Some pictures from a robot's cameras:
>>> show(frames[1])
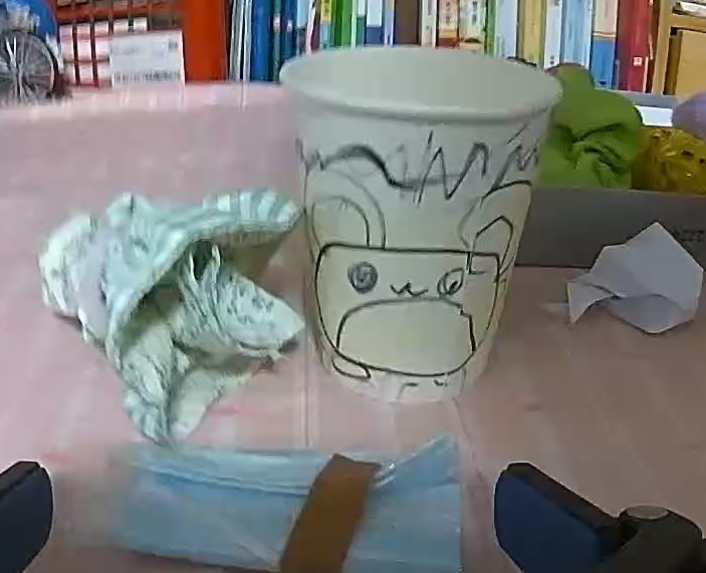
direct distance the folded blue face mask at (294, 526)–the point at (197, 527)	2.2 centimetres
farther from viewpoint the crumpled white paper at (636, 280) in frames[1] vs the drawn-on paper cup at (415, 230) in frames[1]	the crumpled white paper
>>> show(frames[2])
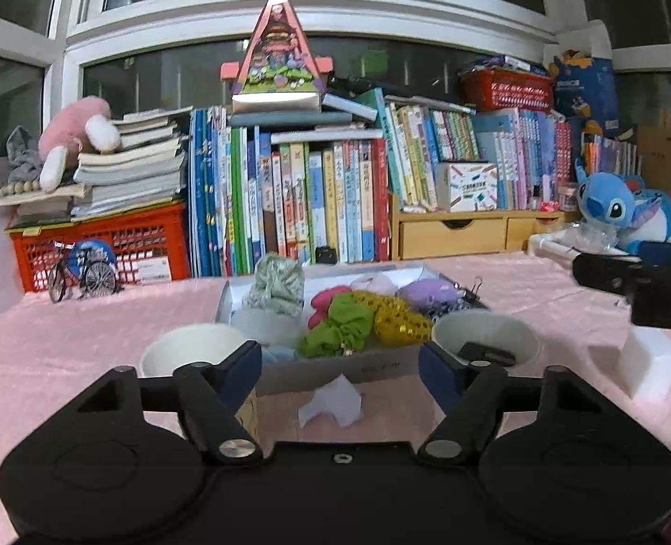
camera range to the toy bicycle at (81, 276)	49.5 centimetres
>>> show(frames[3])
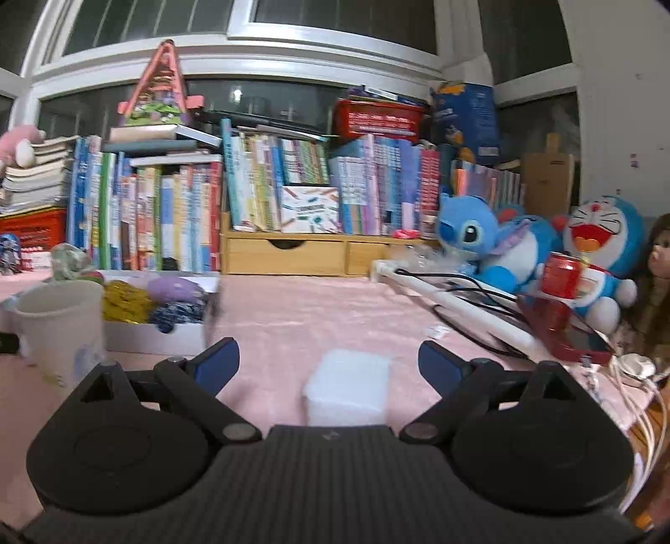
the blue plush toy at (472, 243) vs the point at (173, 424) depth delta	48.9 centimetres
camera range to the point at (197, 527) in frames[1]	16.0 centimetres
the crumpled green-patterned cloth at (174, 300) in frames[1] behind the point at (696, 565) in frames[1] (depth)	9.4 centimetres
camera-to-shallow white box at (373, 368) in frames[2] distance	30.6 centimetres
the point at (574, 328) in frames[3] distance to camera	25.8 centimetres
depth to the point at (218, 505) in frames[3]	3.6 centimetres
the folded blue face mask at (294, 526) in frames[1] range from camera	16.1 centimetres
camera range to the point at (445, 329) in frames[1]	20.4 centimetres
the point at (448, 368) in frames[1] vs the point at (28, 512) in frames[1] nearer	the point at (28, 512) in frames[1]
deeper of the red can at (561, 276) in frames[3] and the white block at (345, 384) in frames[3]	the red can
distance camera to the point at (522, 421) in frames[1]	20.9 centimetres
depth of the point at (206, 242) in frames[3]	61.5 centimetres
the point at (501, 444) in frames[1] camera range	20.0 centimetres
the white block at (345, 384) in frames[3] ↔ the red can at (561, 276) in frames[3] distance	36.1 centimetres
